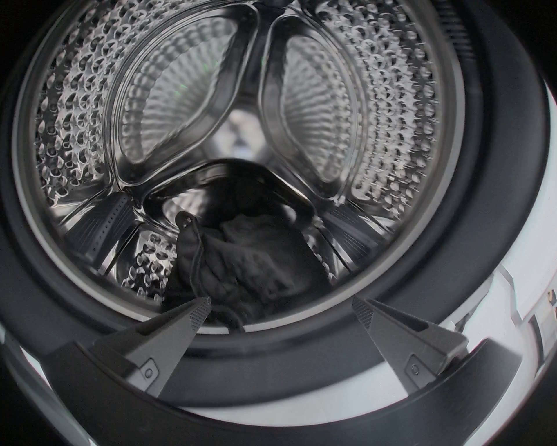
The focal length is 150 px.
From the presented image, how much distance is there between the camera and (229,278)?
15.4cm

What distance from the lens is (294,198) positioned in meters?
0.31

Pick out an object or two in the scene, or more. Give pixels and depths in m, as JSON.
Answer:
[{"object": "steel drum", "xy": [244, 116], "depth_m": 0.194}]

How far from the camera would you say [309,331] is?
0.401 feet

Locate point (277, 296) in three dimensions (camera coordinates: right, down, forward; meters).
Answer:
(-0.001, 0.080, 0.153)

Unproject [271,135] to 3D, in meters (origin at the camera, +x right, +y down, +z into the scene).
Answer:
(-0.011, -0.140, 0.222)

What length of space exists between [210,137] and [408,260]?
0.29 meters

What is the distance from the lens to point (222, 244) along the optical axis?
0.17 m

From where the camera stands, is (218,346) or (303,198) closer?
(218,346)

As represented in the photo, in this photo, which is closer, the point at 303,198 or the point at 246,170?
the point at 246,170

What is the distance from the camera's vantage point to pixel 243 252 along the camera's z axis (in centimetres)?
16.6

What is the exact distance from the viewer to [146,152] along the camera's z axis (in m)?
0.19

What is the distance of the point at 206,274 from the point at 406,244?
0.671ft

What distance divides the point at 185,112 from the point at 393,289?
1.092ft

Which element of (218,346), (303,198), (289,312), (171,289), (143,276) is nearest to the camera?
(218,346)

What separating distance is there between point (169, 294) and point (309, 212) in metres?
0.30

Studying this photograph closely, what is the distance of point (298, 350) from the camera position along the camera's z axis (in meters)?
0.11

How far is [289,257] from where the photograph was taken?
0.583ft
